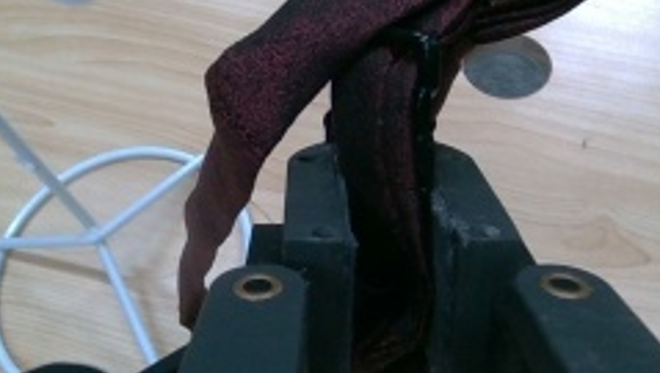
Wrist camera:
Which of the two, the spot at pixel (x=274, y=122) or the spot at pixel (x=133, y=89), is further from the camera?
The spot at pixel (x=133, y=89)
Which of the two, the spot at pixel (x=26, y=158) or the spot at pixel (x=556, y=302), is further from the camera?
The spot at pixel (x=26, y=158)
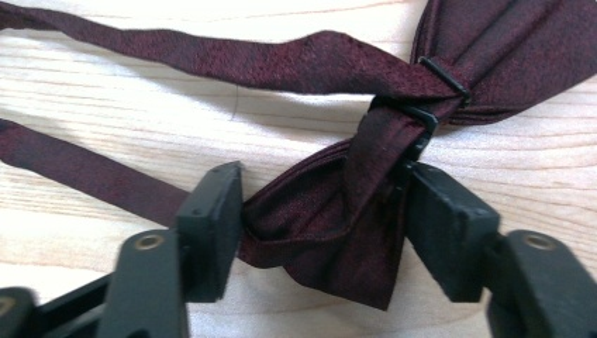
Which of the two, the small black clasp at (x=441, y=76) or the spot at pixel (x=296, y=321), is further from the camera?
The spot at pixel (x=296, y=321)
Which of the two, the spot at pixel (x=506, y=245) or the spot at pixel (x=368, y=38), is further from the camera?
The spot at pixel (x=368, y=38)
